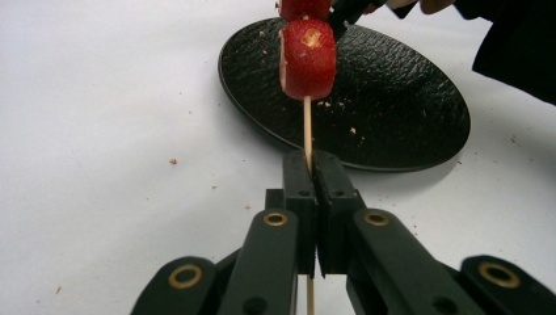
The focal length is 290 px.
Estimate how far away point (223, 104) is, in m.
0.222
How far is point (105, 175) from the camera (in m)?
0.165
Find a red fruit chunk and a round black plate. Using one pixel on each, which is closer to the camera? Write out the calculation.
Red fruit chunk: at (307, 49), depth ~ 8.5 cm
Round black plate: at (391, 118), depth ~ 22.7 cm
Depths: 8.5 < 22.7
Closer: red fruit chunk
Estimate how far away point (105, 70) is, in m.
0.227
